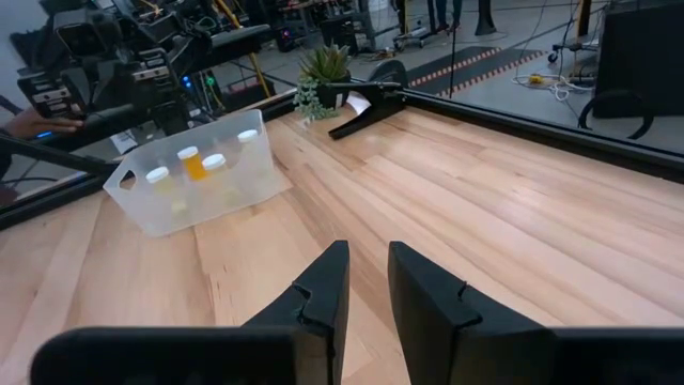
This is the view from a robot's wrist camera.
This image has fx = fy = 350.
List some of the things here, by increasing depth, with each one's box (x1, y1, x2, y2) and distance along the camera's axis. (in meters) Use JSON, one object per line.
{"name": "bottle with white cap", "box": [202, 154, 239, 205], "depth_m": 0.416}
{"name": "bottle with white cap", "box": [145, 167, 187, 214], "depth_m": 0.420}
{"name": "translucent plastic bin", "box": [104, 110, 281, 236], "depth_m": 0.428}
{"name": "bottle with white cap", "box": [237, 129, 259, 158], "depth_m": 0.460}
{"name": "green succulent plant", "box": [300, 45, 351, 83], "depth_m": 0.630}
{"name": "black plant pot", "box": [315, 72, 352, 108], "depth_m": 0.643}
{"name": "green succulent plant", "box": [294, 75, 338, 121], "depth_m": 0.663}

